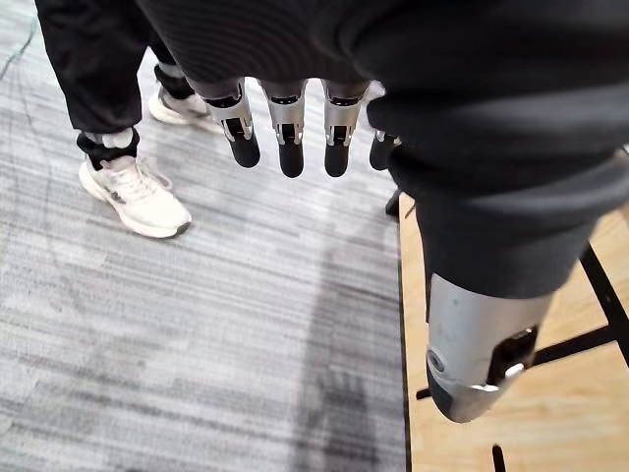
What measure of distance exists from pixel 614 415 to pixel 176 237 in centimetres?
73.6

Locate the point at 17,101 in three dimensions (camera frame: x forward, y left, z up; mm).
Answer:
(712, 748, 349)

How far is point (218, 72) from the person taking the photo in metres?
0.081

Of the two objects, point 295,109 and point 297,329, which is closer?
point 295,109

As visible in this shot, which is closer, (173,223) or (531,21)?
(531,21)

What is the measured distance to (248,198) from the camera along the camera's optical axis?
78.1 cm

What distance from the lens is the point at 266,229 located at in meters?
0.750

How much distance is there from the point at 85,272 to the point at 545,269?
71.9cm

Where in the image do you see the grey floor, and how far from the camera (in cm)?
[198,325], 57.9 cm

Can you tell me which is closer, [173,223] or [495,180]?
[495,180]

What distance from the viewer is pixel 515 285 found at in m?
0.077

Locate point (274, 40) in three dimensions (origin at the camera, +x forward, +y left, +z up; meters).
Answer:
(0.070, 0.011, 0.048)

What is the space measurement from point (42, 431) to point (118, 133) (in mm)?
508

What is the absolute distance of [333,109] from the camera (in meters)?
0.151

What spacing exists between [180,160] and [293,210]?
1.047 ft

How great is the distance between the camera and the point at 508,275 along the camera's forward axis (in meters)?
0.075

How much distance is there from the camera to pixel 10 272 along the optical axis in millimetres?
538

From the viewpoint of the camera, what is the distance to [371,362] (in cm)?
65.4
